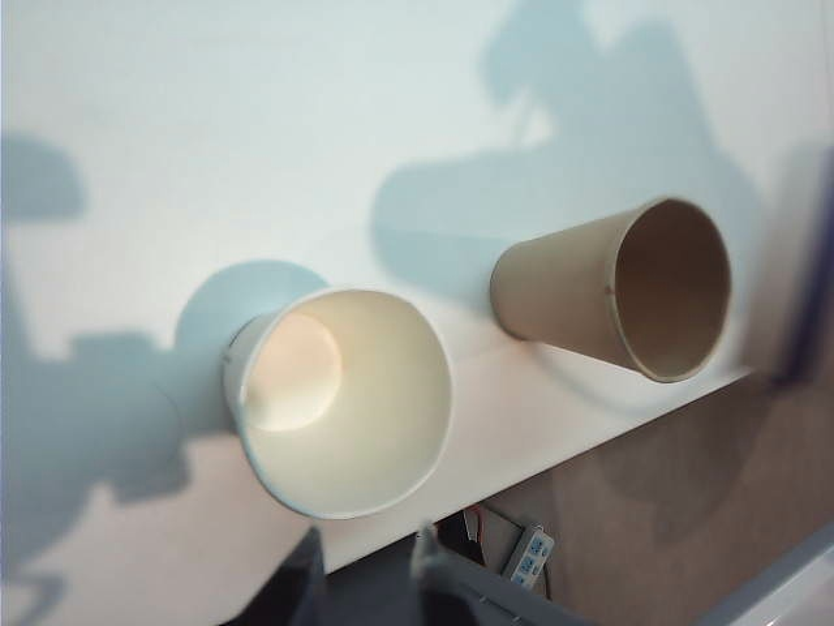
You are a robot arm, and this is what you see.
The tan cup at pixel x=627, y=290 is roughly 0.065 m across.
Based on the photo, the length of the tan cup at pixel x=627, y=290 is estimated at 0.100 m.
